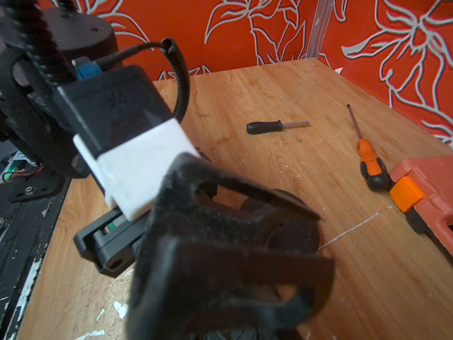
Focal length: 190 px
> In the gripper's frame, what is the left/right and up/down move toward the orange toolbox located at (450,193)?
Right: 27.3 cm; down: 4.7 cm
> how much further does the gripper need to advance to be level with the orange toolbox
Around 13.9 cm
